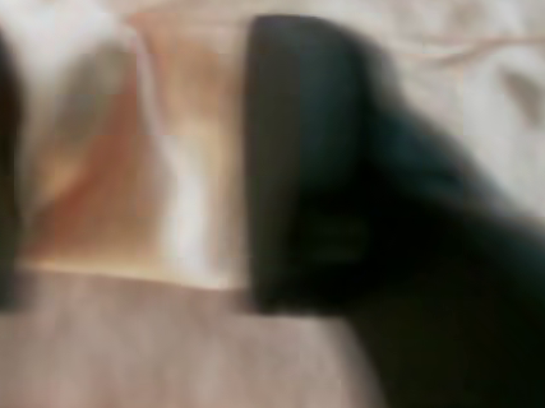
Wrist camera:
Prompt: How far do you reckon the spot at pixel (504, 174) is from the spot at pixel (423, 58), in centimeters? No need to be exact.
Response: around 3 centimeters

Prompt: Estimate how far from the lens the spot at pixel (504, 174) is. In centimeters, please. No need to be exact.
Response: around 14 centimeters

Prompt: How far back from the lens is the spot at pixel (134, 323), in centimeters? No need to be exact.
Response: around 13 centimeters

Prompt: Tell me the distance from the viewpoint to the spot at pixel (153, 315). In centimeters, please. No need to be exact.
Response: around 13 centimeters

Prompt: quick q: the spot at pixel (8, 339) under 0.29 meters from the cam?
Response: yes

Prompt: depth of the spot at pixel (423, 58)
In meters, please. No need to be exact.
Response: around 0.13 meters

